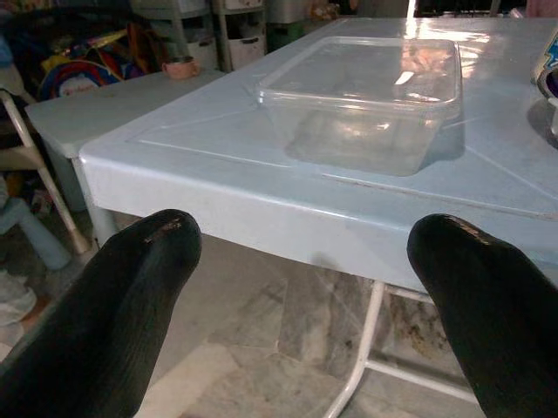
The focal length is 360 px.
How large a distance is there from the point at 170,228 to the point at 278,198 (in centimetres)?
12.1

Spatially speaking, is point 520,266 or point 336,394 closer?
point 520,266

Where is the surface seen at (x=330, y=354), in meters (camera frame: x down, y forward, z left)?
(0.370, 0.901, -0.124)

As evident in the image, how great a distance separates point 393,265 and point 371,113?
3.20 inches

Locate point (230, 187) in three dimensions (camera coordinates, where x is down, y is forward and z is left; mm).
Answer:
(-13, 212, 30)

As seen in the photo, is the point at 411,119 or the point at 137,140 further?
the point at 137,140

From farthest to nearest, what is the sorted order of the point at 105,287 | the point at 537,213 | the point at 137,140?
the point at 137,140 → the point at 537,213 → the point at 105,287

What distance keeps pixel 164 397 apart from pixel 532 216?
89.5cm

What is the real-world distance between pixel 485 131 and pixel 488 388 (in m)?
0.247

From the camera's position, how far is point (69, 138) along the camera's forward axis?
98.3 cm

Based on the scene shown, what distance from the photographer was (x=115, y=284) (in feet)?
0.208

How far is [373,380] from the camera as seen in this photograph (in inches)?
33.05

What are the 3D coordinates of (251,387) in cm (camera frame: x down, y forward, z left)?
(42.8, 85.0, 7.0)

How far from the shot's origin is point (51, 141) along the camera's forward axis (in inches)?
40.49

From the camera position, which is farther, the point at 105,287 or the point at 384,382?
the point at 384,382

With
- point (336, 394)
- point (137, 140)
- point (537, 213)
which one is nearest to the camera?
point (537, 213)

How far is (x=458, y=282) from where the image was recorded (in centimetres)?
7.7

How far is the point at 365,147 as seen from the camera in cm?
21.3

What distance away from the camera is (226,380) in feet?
2.847

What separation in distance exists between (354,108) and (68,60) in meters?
1.493

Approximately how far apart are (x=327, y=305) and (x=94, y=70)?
48.75 inches

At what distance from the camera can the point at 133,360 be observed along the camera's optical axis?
2.51 inches

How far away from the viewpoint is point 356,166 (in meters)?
0.226
